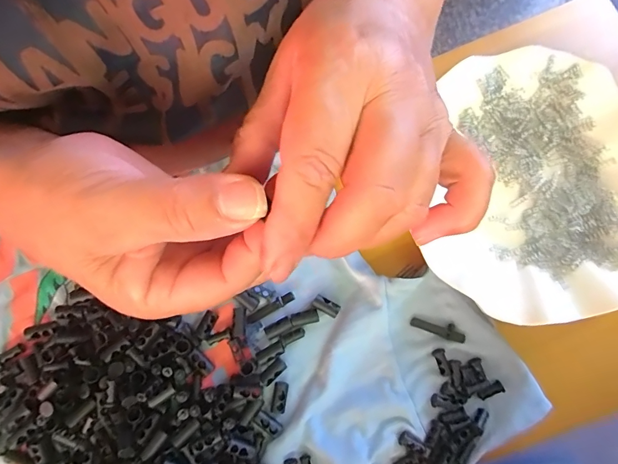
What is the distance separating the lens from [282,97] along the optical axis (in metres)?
0.158

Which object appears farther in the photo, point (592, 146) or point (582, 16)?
point (582, 16)

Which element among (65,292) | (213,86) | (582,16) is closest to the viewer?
(213,86)

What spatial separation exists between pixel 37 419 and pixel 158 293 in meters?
0.157

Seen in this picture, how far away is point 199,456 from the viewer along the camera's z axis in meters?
0.241

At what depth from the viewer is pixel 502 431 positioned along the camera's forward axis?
0.251 m

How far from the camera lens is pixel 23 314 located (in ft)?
0.854

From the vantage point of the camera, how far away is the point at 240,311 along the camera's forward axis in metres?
0.258

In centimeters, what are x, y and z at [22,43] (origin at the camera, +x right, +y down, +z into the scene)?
(-11.8, -7.8, 16.4)

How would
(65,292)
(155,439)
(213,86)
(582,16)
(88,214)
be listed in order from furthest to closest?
(582,16), (65,292), (155,439), (213,86), (88,214)

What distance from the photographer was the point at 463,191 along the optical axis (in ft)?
0.481

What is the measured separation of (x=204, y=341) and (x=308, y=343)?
0.222 feet

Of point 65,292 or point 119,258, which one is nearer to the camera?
point 119,258

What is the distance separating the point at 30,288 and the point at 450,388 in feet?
0.926

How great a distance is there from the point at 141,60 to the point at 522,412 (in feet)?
0.979

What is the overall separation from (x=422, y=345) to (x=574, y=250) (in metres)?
0.121

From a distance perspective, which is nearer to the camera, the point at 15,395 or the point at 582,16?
the point at 15,395

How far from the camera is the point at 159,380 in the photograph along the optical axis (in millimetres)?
244

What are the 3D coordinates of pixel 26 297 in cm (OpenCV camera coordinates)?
(-18.7, 4.4, 26.3)

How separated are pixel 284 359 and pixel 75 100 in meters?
0.191

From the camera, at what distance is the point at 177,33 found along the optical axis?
0.605 feet

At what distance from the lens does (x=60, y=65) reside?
175 mm

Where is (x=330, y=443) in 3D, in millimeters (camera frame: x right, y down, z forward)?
(13, 131, 245)
